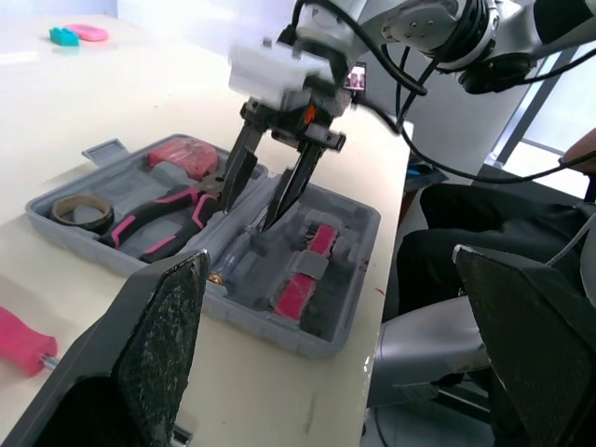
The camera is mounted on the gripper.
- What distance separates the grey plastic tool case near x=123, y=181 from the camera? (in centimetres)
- It's about 31.9cm away.
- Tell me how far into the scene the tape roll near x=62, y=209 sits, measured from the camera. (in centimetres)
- 26.6cm or so.
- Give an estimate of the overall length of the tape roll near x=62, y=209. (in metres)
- Around 0.045m, longest side.
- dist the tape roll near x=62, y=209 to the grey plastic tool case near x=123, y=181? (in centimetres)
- Roughly 6.2cm in a straight line.
